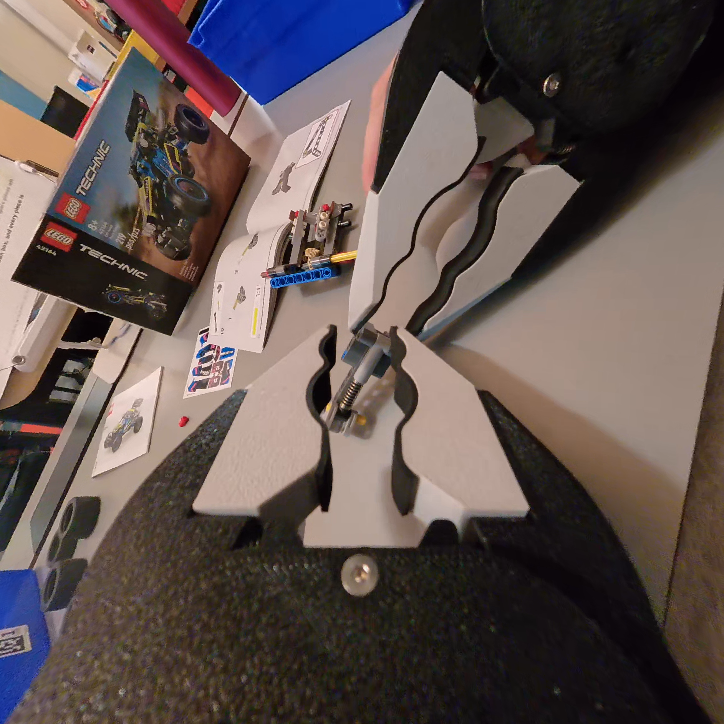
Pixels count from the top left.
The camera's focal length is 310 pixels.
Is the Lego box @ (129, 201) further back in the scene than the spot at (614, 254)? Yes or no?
yes

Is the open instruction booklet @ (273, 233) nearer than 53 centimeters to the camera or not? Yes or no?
yes

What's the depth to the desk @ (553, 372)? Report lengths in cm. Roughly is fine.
13

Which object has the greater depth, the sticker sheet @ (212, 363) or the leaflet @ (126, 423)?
leaflet

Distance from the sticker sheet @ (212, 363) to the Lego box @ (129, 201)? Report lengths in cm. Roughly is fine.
20

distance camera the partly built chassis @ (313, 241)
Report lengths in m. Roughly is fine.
0.25

